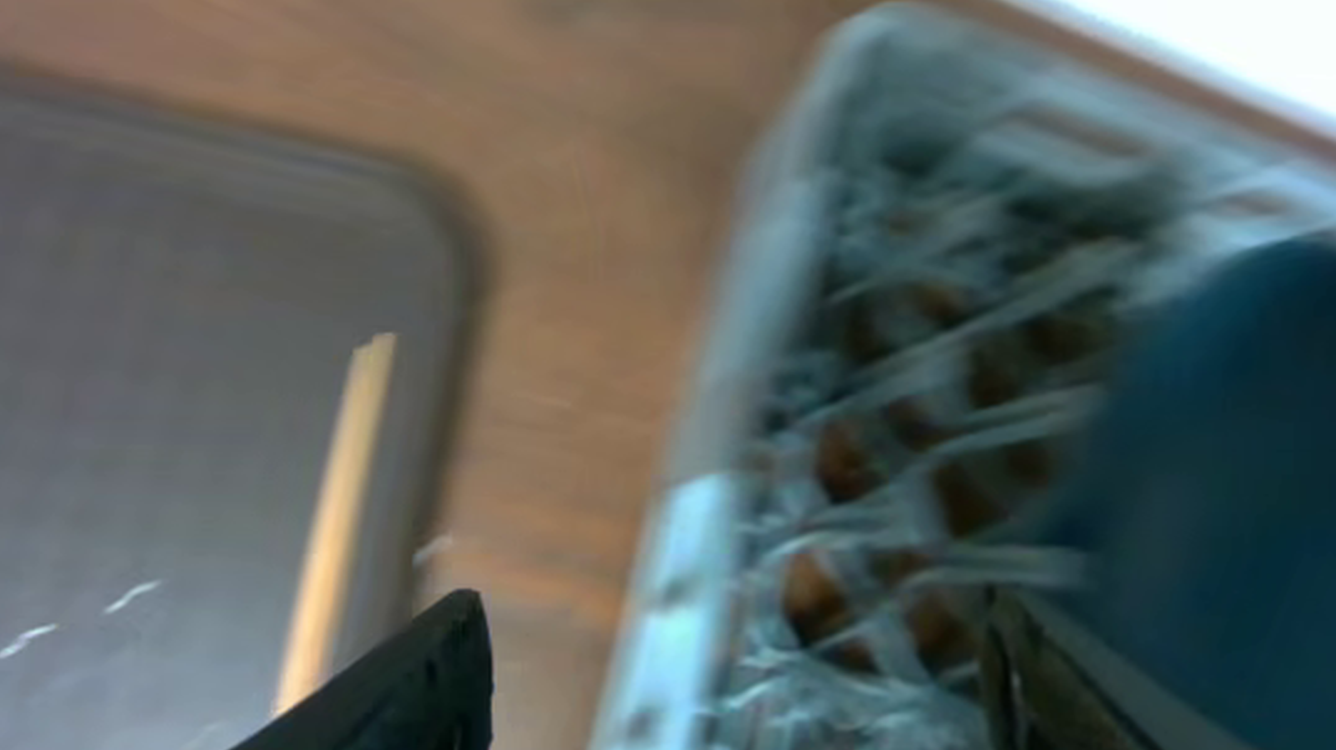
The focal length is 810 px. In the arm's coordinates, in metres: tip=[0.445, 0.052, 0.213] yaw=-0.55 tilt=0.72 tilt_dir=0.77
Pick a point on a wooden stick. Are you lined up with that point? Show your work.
Wooden stick: pixel (329, 550)
Where the gripper would land if lowered straight down: (596, 601)
Error right in the image ≈ -0.096 m
Error up in the image ≈ 0.017 m
Image right, in the arm's axes = (cos(yaw), sin(yaw)) = (cos(-0.55), sin(-0.55)) = (0.853, -0.523)
Image up, in the arm's axes = (-sin(yaw), cos(yaw)) = (0.523, 0.853)
Move = error right × image right + error up × image up = -0.096 × (0.853, -0.523) + 0.017 × (0.523, 0.853) = (-0.073, 0.065) m
New position = tip + move = (0.445, 0.052) + (-0.073, 0.065) = (0.372, 0.117) m
Distance to move = √((-0.073)² + 0.065²) = 0.098 m
Lined up (within 0.02 m)? 0.098 ≥ 0.02, so no
